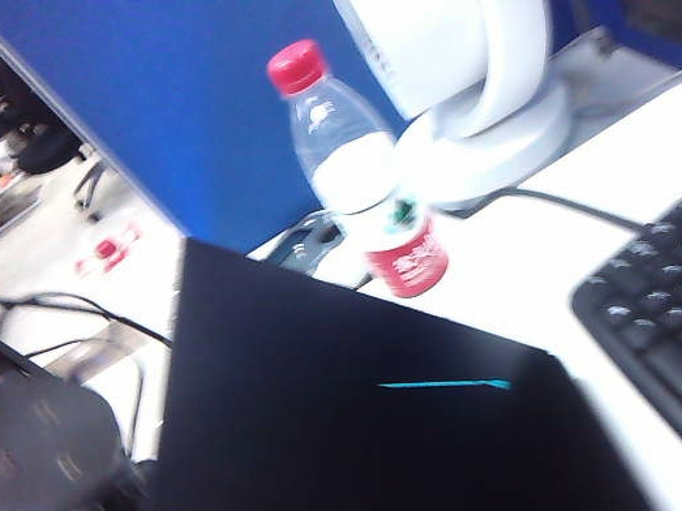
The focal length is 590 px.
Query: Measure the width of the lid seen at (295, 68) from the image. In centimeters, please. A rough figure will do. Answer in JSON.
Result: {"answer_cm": 3}
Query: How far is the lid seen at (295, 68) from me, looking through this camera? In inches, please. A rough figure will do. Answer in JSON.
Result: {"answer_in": 13}
